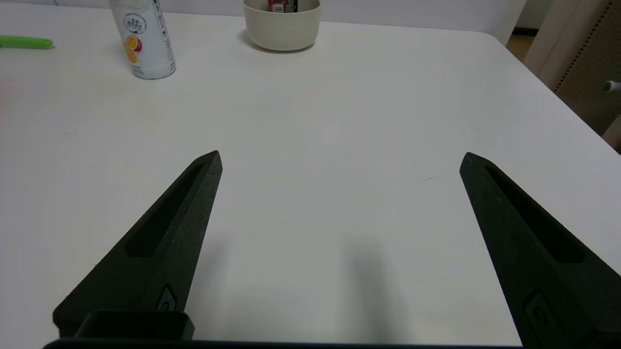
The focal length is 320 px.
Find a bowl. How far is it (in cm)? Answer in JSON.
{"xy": [282, 30], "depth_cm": 43.4}
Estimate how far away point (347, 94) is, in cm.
38.8
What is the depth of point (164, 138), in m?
0.300
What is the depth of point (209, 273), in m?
0.197
